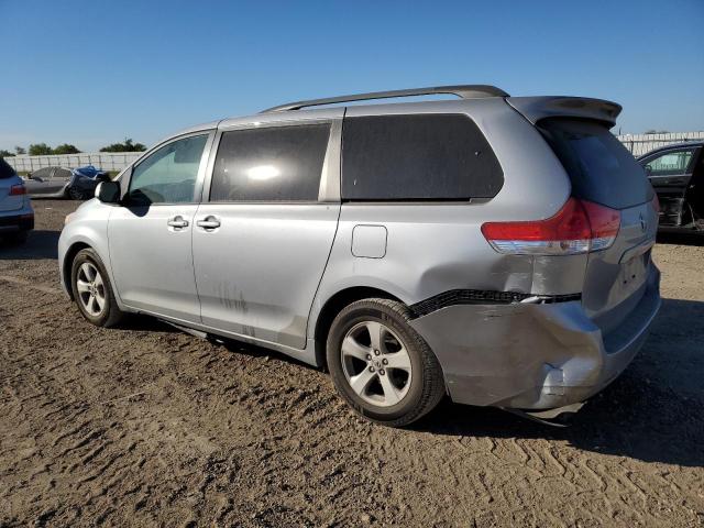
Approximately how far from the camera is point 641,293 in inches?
137

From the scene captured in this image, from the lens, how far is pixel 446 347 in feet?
9.49

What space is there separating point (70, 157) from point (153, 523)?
162 ft

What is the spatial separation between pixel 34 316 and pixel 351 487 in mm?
4281

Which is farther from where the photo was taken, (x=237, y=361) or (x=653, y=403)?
(x=237, y=361)

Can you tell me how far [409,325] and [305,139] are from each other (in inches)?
55.5

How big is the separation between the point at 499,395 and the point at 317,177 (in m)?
1.64

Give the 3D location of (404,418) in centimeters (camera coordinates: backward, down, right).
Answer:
(-313, 86, 29)

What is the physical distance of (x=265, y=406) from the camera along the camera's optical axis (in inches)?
139

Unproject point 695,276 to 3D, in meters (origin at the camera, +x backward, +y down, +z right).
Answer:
(-6.95, 0.16, 4.22)

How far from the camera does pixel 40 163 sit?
47500 millimetres

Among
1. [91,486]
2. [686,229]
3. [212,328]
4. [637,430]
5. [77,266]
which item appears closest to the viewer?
[91,486]

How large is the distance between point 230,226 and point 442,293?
5.32 ft

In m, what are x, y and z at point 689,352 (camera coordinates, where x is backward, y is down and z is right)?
(-4.32, 0.68, 2.57)

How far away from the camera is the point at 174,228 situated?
414 centimetres

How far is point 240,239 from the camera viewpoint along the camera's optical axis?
12.2 feet

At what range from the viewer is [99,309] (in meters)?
5.15

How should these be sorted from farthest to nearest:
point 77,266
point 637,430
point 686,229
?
point 686,229 → point 77,266 → point 637,430

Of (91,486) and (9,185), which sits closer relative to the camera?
(91,486)

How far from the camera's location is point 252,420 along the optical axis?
3350 mm

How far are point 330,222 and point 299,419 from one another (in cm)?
118

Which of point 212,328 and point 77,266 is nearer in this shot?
point 212,328

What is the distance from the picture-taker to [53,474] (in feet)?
9.18
